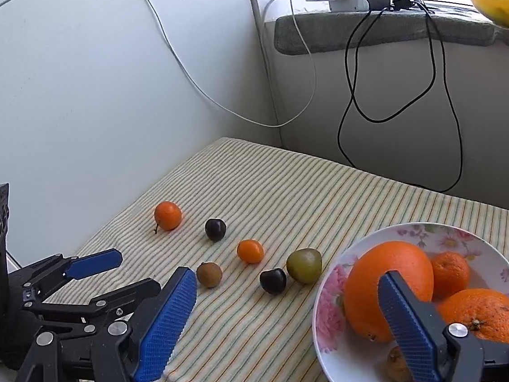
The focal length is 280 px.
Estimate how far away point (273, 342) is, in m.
0.206
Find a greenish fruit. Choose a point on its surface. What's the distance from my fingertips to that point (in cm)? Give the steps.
Where the fingertips would meet: at (287, 275), depth ≈ 12.9 cm
Greenish fruit: at (304, 265), depth ≈ 23.5 cm
Ahead = object depth − fingertip depth = 23.5 − 12.9 = 10.6 cm
Right of the fingertips ≈ 1.6 cm
Down from the fingertips ≈ 2.0 cm
Distance = √(ahead² + right² + down²) = √(10.6² + 1.6² + 2.0²) = 10.9 cm
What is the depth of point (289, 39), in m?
0.483
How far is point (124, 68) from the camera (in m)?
0.335
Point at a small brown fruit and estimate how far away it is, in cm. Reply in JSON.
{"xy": [397, 369], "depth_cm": 14.9}
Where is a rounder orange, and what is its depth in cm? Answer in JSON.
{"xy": [402, 257], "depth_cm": 17.1}
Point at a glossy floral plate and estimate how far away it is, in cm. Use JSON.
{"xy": [352, 361], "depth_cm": 16.7}
